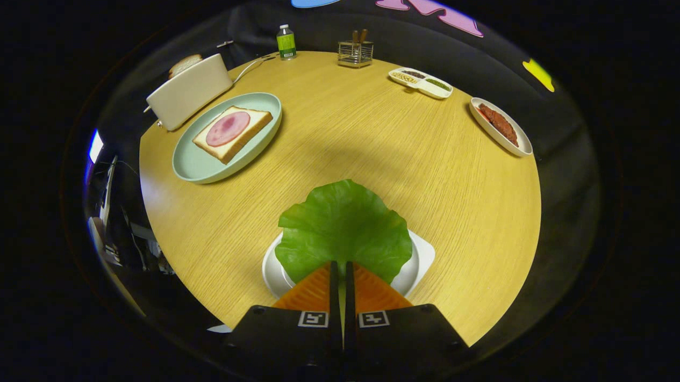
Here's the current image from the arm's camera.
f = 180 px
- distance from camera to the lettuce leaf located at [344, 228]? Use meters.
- Roughly 0.146 meters.
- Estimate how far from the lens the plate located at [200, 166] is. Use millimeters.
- Roughly 203 millimeters.
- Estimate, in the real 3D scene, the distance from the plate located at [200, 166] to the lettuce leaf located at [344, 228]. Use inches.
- Roughly 9.3 inches.
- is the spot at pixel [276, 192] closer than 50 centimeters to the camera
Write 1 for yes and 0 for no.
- 1
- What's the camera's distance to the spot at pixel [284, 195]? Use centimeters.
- Roughly 19.5 centimeters.
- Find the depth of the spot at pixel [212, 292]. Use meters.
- Roughly 0.132 meters.
